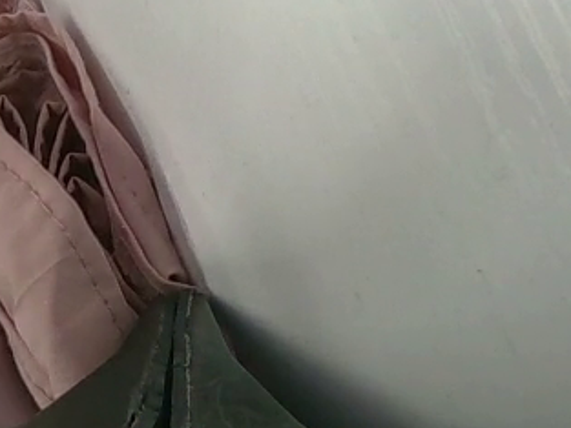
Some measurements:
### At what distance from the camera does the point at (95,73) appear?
Approx. 0.179 m.

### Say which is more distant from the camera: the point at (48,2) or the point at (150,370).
The point at (48,2).

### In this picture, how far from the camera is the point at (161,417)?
Approx. 0.083 m.

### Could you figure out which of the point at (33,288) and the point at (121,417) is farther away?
The point at (33,288).

